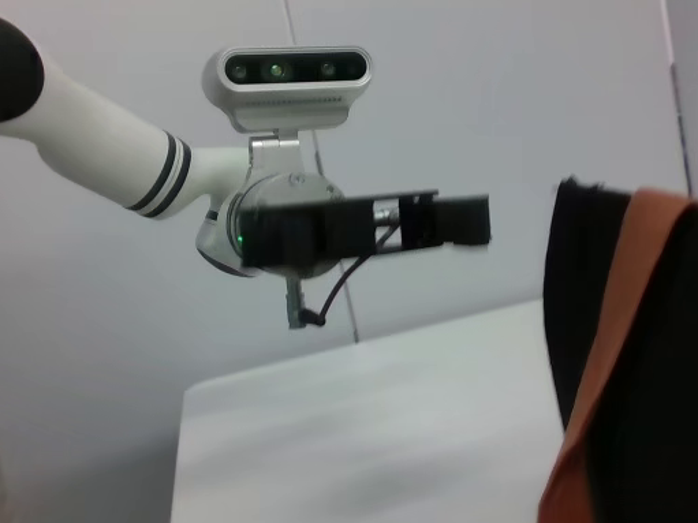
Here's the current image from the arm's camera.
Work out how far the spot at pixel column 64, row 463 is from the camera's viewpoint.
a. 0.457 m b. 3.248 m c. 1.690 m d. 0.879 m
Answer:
d.
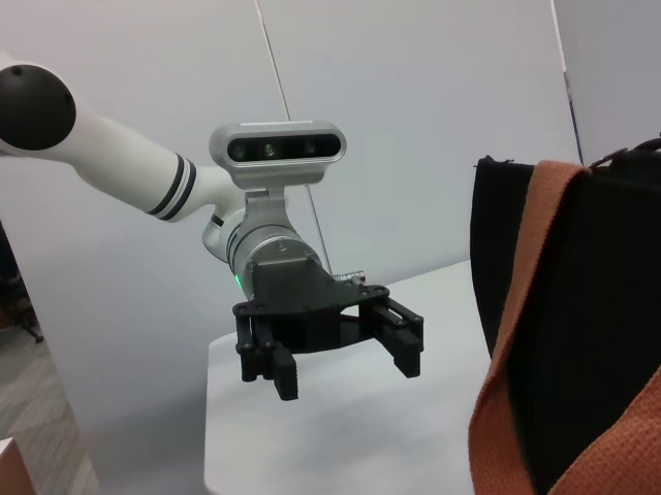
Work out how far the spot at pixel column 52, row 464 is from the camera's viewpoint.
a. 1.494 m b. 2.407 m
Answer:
b.
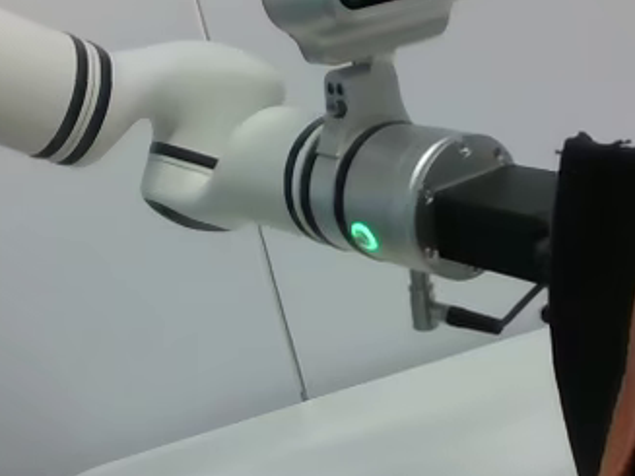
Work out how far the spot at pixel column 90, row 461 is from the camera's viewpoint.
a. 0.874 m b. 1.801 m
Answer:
a.
